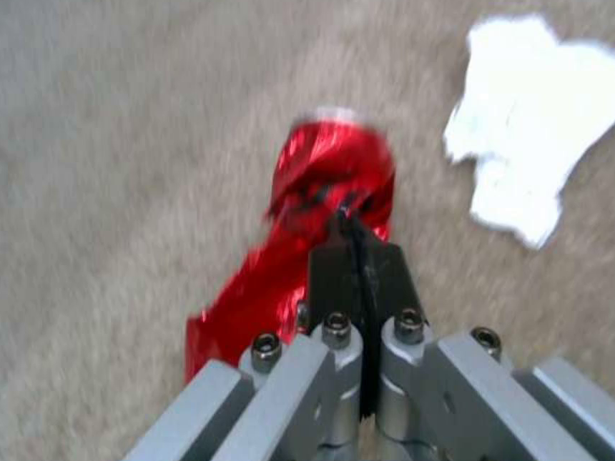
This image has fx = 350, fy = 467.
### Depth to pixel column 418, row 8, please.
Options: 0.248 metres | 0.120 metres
0.248 metres

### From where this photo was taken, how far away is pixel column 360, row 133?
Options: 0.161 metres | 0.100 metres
0.161 metres

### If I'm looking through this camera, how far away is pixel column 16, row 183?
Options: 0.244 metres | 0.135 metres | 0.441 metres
0.244 metres

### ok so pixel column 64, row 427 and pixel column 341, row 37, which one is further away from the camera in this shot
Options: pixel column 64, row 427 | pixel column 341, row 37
pixel column 341, row 37

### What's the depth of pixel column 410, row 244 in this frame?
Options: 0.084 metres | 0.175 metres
0.175 metres

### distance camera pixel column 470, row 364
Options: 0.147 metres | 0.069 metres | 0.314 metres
0.069 metres

